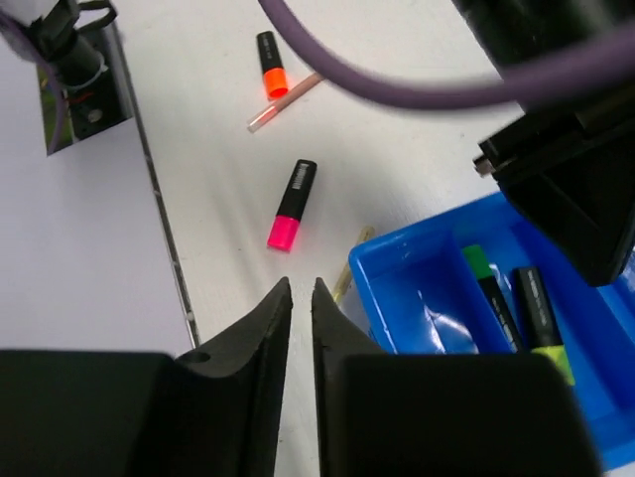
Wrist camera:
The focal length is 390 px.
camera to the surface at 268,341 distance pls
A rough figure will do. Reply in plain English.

Relative to the camera, the surface at 268,341 sits at a depth of 9 cm.

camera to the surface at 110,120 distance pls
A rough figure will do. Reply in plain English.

Relative to the camera, the surface at 110,120 sits at a depth of 50 cm.

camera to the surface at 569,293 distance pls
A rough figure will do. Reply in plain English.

Relative to the camera, the surface at 569,293 sits at a depth of 33 cm.

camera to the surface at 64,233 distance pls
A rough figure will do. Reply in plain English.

Relative to the camera, the surface at 64,233 sits at a depth of 46 cm.

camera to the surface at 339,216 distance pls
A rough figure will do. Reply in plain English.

Relative to the camera, the surface at 339,216 sits at a depth of 41 cm.

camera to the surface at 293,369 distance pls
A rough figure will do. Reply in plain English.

Relative to the camera, the surface at 293,369 sits at a depth of 37 cm.

